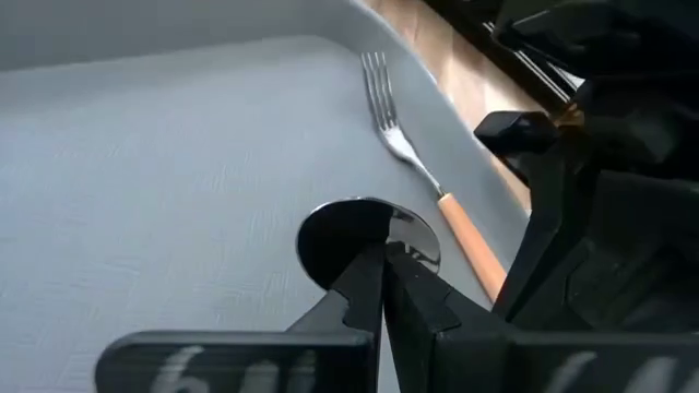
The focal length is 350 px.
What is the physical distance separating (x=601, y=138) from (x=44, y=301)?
17.4 centimetres

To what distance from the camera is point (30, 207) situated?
0.101 metres

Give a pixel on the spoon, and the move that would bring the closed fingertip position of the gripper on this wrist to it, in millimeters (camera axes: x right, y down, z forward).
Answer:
[357, 235], offset (-8, -8, 1)

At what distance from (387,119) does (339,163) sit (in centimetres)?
5.3

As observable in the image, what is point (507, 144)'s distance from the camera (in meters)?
0.157

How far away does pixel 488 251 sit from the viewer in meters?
0.205

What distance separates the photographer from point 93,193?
111 mm

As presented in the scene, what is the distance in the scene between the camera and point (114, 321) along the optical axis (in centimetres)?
10.1

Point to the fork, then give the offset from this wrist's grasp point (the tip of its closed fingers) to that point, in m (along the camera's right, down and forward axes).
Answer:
[421, 169], offset (0.031, -0.037, 0.101)

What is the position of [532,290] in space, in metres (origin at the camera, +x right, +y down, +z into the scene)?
(0.060, 0.031, 0.118)

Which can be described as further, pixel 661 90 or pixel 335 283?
pixel 661 90

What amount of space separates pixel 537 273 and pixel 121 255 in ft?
0.441

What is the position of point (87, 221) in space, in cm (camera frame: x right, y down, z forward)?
(-8.1, 0.7, 10.7)

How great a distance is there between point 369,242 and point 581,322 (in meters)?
0.068

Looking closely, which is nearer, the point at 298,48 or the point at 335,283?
the point at 335,283

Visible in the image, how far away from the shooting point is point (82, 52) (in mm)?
124

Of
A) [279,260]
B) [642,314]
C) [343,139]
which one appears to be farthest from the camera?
[343,139]

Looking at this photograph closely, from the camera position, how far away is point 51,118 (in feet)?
0.370

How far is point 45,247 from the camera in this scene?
0.099 meters
